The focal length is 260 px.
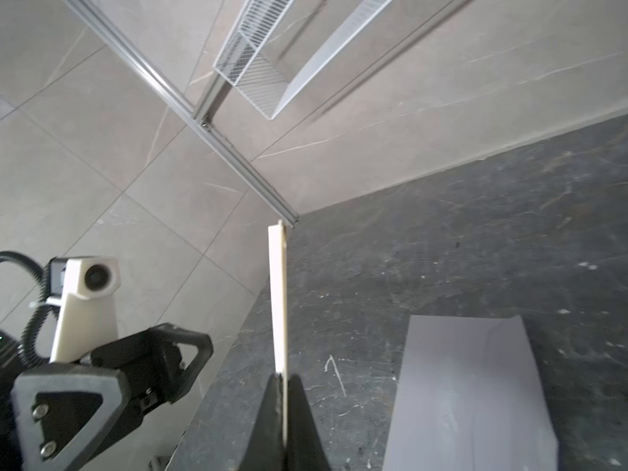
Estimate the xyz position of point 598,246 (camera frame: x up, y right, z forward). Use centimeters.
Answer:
(-1.0, 28.6, 30.3)

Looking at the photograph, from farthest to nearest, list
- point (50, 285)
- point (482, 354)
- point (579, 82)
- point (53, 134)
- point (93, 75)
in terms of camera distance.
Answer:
point (93, 75) → point (53, 134) → point (579, 82) → point (482, 354) → point (50, 285)

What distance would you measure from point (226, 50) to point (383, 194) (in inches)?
16.30

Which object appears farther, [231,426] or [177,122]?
[177,122]

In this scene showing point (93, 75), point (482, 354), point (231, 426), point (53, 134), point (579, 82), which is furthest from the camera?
point (93, 75)

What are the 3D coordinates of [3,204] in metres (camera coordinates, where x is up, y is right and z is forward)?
(0.062, -0.653, 0.485)

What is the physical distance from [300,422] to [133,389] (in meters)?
0.225

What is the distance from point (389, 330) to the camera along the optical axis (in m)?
0.396

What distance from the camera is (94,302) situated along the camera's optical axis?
209 millimetres

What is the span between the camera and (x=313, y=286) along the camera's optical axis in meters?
0.589

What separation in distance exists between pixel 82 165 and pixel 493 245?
0.836 m

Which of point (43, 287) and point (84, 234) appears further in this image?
point (84, 234)

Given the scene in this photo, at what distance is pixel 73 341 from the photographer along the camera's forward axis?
0.193 meters

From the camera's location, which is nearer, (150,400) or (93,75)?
(150,400)

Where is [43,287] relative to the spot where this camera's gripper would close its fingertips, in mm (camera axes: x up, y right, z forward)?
(8, -222, 110)

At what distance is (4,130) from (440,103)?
880 millimetres

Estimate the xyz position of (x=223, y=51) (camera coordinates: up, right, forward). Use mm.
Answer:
(297, -159, 440)

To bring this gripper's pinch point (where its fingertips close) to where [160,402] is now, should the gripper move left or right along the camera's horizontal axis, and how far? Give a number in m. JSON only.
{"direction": "left", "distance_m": 0.131}

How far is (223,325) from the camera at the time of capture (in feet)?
2.457

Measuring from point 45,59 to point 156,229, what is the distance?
443mm

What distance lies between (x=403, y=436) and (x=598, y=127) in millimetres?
436

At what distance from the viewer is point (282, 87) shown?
52.7cm

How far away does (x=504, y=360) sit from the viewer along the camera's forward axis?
29.1cm

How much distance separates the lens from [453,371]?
31.3cm

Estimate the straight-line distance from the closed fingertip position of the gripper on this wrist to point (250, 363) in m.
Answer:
0.538

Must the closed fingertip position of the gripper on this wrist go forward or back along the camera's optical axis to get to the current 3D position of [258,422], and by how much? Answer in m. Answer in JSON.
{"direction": "back", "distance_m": 0.025}

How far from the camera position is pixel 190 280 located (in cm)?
70.5
